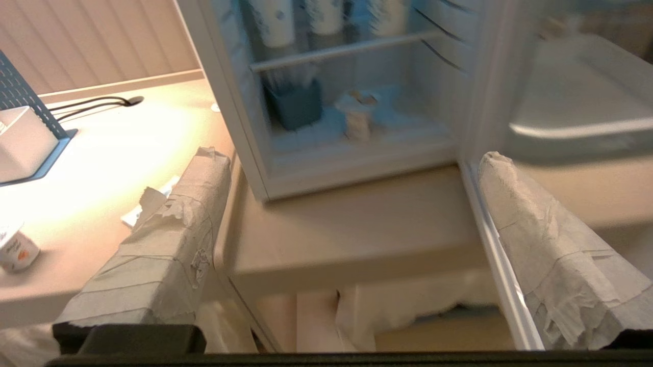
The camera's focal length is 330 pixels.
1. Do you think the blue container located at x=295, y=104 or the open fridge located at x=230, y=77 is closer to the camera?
The open fridge is closest.
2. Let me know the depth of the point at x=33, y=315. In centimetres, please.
Close to 51.6 cm.
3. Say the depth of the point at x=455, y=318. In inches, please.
Roughly 33.7 in from the viewpoint.
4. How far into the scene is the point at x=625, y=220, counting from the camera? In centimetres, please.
Its depth is about 44.5 cm.
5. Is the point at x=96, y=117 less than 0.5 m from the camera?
no
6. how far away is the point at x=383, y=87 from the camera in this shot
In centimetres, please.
It's about 66.2 cm away.
